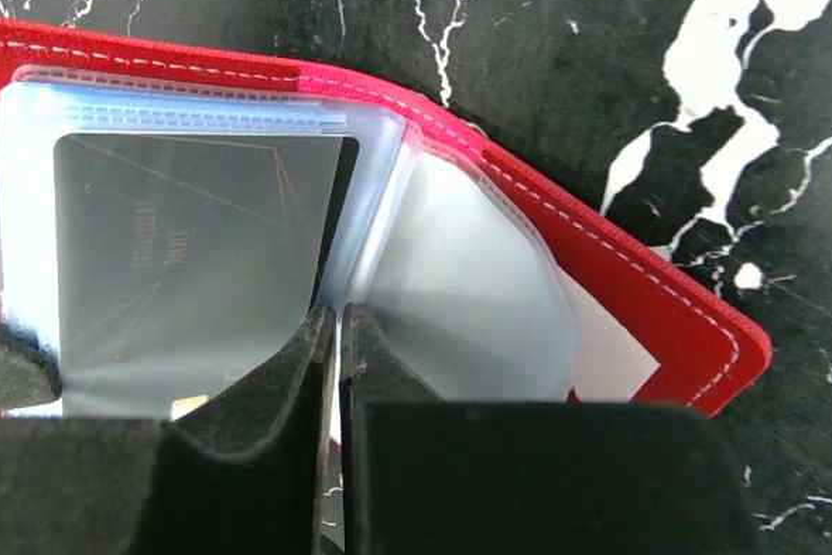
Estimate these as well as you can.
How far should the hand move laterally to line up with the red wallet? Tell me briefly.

About 64 millimetres to the right.

